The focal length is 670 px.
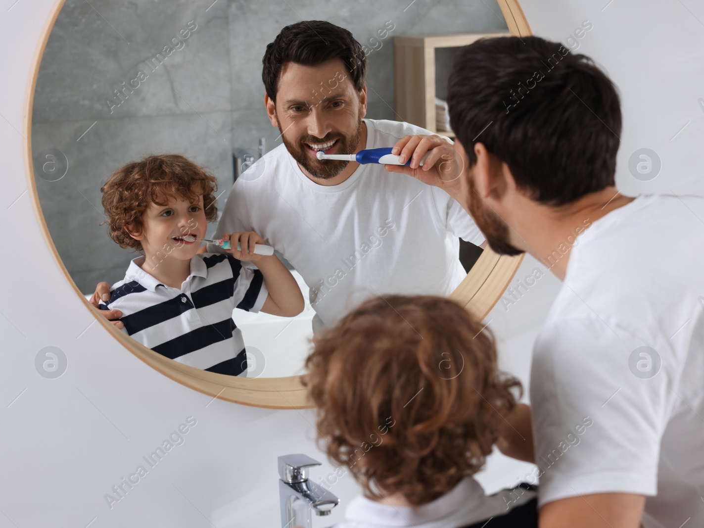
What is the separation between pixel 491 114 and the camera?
560 mm

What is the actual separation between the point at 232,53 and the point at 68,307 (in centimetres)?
104

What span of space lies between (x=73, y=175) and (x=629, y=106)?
101cm

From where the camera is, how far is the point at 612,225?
54 cm

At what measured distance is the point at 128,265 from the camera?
3.25 feet

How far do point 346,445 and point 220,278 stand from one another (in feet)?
1.73

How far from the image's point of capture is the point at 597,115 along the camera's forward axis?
0.56 metres

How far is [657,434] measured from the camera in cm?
48

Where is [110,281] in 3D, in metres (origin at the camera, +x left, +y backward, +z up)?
(0.35, -0.96, -0.02)

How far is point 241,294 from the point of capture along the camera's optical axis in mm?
982

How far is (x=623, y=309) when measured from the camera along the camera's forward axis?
49 cm

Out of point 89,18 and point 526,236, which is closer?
point 526,236

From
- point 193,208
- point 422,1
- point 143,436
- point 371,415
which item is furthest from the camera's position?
point 422,1

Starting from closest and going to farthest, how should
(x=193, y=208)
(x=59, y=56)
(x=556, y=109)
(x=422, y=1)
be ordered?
1. (x=556, y=109)
2. (x=193, y=208)
3. (x=59, y=56)
4. (x=422, y=1)

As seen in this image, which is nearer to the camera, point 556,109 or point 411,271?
point 556,109

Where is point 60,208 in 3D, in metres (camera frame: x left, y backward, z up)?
(0.54, -1.22, 0.10)

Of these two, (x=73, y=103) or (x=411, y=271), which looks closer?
(x=411, y=271)

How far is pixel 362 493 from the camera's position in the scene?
0.49 meters

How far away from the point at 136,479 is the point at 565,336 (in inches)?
19.0

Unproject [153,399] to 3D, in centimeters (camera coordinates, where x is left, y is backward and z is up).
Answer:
(21, -71, -14)

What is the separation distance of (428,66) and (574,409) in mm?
1188

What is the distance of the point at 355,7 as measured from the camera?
5.23ft

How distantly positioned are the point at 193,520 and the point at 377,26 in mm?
1231
